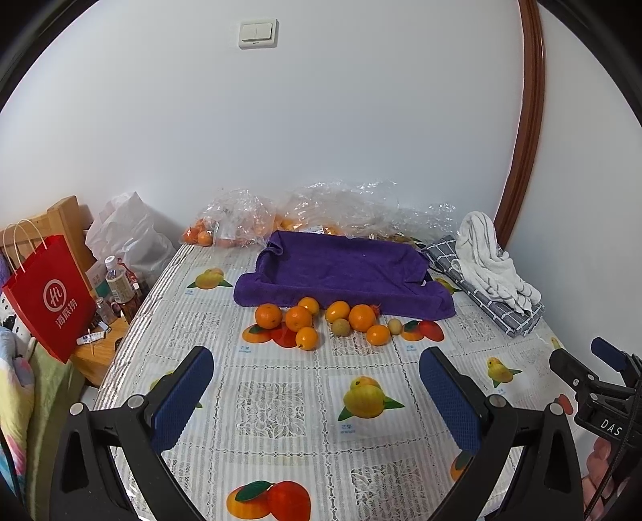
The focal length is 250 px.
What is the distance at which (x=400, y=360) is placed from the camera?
0.332 meters

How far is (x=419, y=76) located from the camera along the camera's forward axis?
1.407ft

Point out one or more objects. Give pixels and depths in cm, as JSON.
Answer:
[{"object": "purple towel", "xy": [340, 269], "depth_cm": 50.2}, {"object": "striped white cloth", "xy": [490, 256], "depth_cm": 45.8}, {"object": "bench", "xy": [281, 401], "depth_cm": 26.4}]

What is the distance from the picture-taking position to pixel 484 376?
1.002 feet

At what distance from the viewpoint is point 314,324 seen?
14.95 inches

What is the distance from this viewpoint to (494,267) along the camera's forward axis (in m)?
0.444

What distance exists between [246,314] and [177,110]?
54.9 centimetres

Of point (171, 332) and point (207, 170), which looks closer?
point (171, 332)

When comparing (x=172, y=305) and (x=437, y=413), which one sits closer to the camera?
(x=437, y=413)

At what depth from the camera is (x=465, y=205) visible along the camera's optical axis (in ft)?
2.131

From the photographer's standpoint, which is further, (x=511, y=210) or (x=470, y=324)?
(x=511, y=210)

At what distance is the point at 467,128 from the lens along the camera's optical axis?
507 mm

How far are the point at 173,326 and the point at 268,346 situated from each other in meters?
0.158

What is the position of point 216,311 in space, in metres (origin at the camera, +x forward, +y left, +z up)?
(0.377, 0.166, -0.055)

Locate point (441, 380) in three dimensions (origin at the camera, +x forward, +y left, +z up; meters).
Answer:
(0.086, -0.050, -0.042)

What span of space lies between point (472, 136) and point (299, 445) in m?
0.803

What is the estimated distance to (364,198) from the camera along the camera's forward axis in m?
0.580

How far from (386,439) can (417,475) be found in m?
0.060
